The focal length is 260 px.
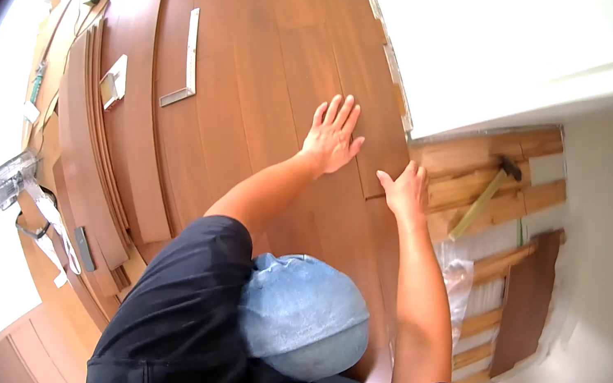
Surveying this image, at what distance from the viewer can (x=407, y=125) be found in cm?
58.4

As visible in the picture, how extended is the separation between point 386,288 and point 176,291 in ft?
1.840

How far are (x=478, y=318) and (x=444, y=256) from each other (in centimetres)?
29.7

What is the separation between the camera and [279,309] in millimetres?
225

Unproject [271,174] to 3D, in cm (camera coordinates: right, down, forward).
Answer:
(-5.7, -2.7, 40.6)

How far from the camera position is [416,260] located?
40.2 centimetres

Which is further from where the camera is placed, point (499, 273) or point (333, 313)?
point (499, 273)

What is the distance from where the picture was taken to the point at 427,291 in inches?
14.11

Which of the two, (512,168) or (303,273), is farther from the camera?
(512,168)

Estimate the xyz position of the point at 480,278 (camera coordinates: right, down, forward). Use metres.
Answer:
(0.521, 0.262, 0.608)

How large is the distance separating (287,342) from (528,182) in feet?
2.592

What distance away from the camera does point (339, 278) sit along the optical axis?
259 millimetres

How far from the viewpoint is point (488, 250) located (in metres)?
0.600

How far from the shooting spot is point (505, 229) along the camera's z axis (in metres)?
0.586

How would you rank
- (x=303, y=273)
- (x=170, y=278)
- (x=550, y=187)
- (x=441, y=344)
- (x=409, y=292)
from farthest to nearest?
(x=550, y=187), (x=409, y=292), (x=441, y=344), (x=303, y=273), (x=170, y=278)

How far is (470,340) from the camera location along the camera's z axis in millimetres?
633

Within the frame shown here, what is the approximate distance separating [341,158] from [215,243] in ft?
1.186

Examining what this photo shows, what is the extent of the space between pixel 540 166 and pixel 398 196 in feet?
1.810

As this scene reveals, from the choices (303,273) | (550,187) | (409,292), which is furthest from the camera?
(550,187)

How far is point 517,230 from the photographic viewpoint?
586 mm

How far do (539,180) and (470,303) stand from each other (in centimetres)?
45.8

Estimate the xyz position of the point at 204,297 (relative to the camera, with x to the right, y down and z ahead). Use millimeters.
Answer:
(-90, 89, 194)
